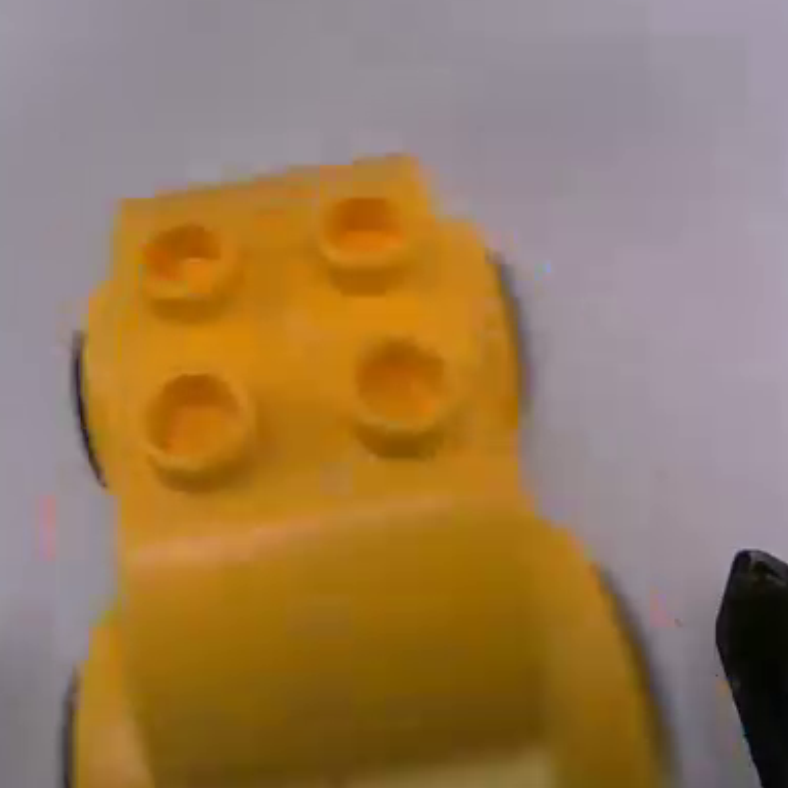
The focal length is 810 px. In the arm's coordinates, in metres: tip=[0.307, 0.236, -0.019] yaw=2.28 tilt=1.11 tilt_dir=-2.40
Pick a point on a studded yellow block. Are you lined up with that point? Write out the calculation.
Studded yellow block: pixel (353, 611)
Spot straight below the gripper: (328, 603)
Gap right in the image ≈ 0.004 m
Gap up in the image ≈ -0.010 m
Image right, in the arm's axes = (cos(yaw), sin(yaw)) = (cos(2.28), sin(2.28)) = (-0.651, 0.759)
Image up, in the arm's axes = (-sin(yaw), cos(yaw)) = (-0.759, -0.651)
Move = gap right × image right + gap up × image up = 0.004 × (-0.651, 0.759) + (-0.010) × (-0.759, -0.651) = (0.005, 0.010) m
Goal = tip + move = (0.307, 0.236) + (0.005, 0.010) = (0.312, 0.246) m
Length of the move = √(0.005² + 0.010²) = 0.011 m
Lined up (within 0.02 m)? 0.011 < 0.02, so yes
